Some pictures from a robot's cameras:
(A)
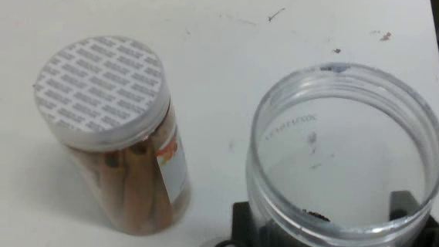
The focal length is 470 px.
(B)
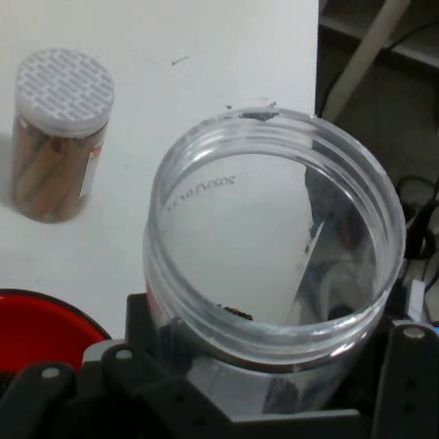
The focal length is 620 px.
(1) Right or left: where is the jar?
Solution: left
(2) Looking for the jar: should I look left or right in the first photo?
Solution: left
